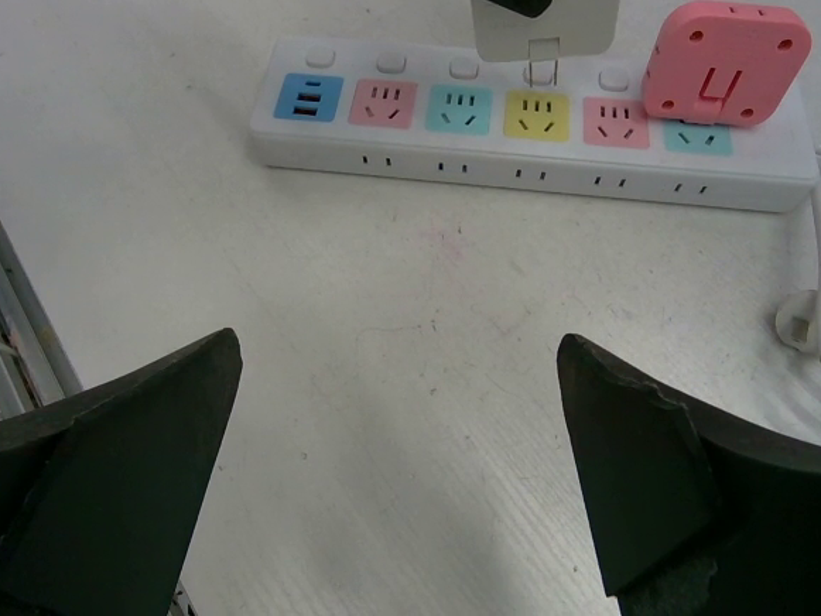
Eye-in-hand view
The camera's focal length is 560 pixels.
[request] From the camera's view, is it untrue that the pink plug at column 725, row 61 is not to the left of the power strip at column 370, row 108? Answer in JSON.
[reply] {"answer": "no"}
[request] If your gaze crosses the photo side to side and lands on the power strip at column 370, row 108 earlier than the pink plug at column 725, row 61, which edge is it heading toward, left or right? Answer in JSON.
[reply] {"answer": "right"}
